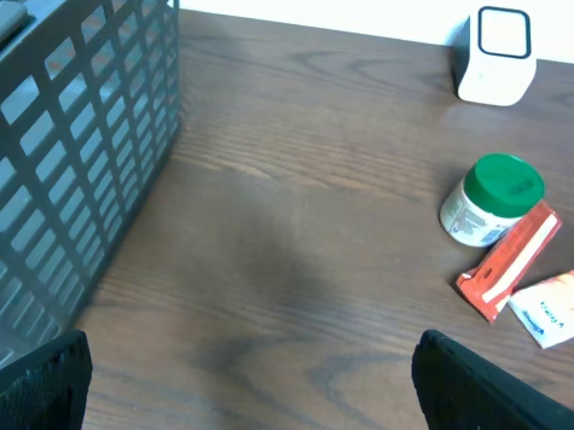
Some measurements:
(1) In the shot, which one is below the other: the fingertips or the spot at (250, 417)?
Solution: the spot at (250, 417)
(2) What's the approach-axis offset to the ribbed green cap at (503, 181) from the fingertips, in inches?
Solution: 10.9
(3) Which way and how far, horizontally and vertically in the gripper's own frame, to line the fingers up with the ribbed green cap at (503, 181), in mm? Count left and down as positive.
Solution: [-242, 65]
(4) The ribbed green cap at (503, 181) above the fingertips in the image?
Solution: yes
